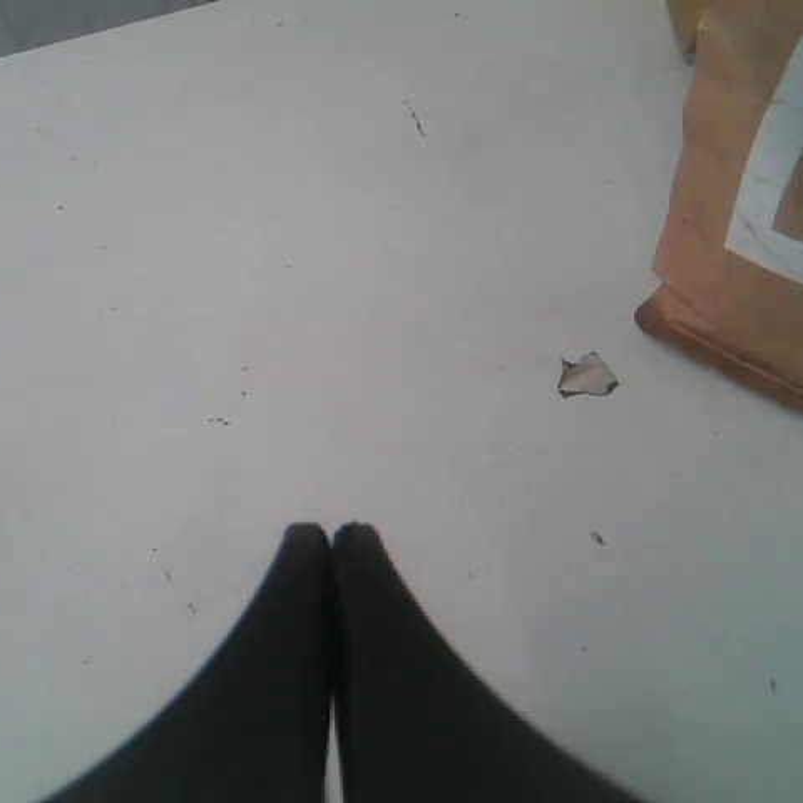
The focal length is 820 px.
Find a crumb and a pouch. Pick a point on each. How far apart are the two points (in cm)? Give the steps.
Crumb: at (588, 377), depth ≈ 31.3 cm
Pouch: at (773, 219), depth ≈ 24.6 cm
Difference across the image ≈ 5.8 cm
Depth difference = 31.3 − 24.6 = 6.7 cm
Straight-line distance = √(difference across the image² + depth difference²) = √(5.8² + 6.7²) = 8.9 cm
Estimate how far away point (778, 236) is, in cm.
24.8
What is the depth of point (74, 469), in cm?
33.0
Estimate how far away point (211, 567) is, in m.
0.284
